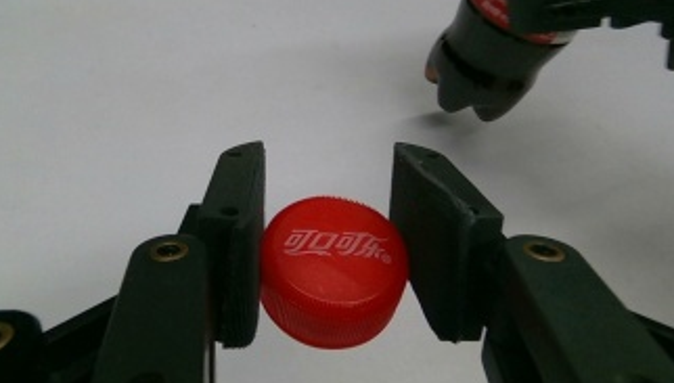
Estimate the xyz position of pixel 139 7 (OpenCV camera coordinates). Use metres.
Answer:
(-0.139, -0.130, 0.304)

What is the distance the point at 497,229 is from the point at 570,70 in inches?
15.54

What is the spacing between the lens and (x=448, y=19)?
405 millimetres

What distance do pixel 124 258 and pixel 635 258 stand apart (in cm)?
31.2

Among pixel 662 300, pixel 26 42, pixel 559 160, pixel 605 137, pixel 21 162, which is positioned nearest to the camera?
pixel 21 162

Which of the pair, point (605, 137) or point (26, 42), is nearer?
point (26, 42)

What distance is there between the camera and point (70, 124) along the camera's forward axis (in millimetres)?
240

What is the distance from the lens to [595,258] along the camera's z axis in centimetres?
30.2

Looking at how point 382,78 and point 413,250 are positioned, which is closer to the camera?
point 413,250

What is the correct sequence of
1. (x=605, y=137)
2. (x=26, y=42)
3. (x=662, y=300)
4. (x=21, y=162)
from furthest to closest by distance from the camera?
(x=605, y=137)
(x=662, y=300)
(x=26, y=42)
(x=21, y=162)

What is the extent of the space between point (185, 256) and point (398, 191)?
54 millimetres

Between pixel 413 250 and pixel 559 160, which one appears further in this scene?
pixel 559 160

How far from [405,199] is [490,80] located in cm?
18.5

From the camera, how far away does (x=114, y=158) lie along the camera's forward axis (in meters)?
0.237

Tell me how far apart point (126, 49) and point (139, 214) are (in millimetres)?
123

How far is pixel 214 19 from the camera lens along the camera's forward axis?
1.047ft

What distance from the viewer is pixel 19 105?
0.236m

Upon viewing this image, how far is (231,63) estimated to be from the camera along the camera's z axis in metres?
0.300

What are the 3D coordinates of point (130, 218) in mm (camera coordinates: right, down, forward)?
(-105, 14, 222)

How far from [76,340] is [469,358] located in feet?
0.693

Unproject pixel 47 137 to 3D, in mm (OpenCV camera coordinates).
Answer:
(-157, -29, 232)

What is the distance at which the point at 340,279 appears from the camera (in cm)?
9.0

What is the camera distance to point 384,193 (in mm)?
279
